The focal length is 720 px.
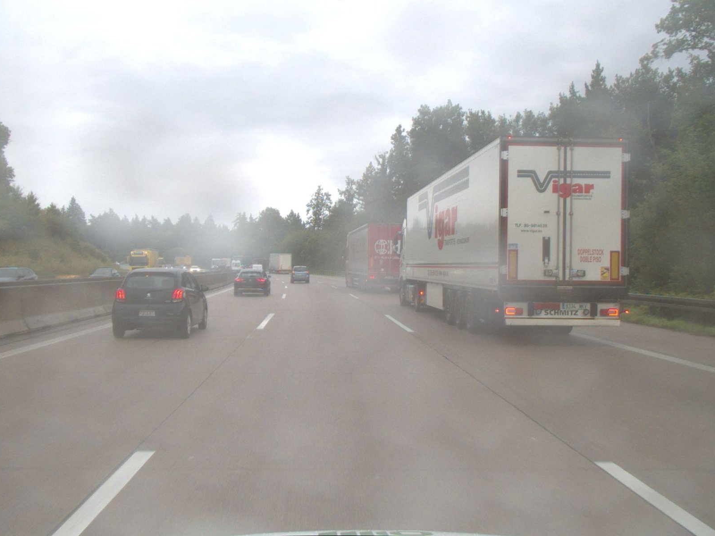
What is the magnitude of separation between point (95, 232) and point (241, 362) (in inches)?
164

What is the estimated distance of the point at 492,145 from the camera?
13.6m

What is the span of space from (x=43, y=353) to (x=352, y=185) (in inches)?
1169

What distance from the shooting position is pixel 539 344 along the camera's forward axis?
13.6 meters

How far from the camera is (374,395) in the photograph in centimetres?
873

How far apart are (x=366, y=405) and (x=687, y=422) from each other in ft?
10.9

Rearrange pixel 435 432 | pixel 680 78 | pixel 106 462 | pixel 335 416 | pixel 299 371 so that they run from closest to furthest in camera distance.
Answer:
pixel 106 462 → pixel 435 432 → pixel 335 416 → pixel 299 371 → pixel 680 78

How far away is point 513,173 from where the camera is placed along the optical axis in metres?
13.6

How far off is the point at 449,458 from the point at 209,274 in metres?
8.77

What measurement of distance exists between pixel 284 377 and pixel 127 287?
481 centimetres

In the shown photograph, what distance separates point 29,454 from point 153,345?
312 inches

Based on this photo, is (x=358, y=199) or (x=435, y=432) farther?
(x=358, y=199)

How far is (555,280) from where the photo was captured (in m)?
13.6

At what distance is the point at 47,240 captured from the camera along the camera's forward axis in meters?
12.9

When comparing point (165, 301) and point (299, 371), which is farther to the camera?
point (165, 301)

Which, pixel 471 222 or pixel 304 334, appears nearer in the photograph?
pixel 471 222

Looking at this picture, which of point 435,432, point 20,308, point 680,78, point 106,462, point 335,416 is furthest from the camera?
point 20,308

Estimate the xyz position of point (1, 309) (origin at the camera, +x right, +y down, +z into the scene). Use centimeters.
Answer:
(-748, 82, 1496)

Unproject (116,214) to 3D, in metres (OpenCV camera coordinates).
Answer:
(-4.53, -0.96, 13.46)

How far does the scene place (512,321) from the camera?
13587mm

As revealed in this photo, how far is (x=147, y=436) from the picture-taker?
21.4ft

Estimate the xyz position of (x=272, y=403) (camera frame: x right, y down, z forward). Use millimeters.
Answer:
(-964, 1468, 8215)

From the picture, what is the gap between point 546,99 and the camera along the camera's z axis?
529 inches
